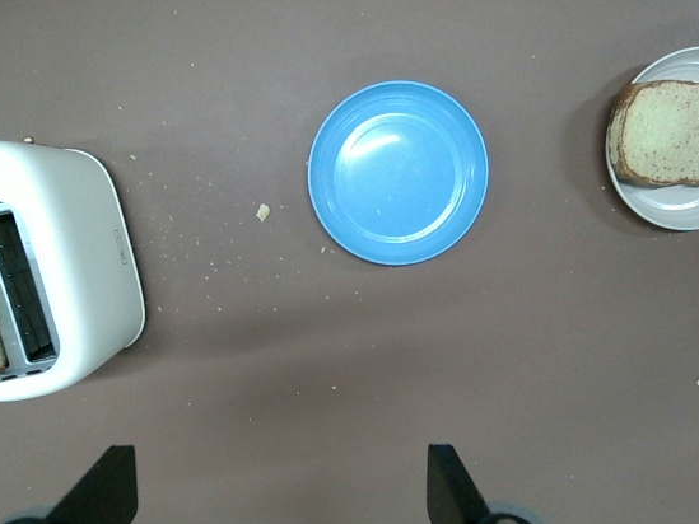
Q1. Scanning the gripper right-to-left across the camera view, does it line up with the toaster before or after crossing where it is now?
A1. after

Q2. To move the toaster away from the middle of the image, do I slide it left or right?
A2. left

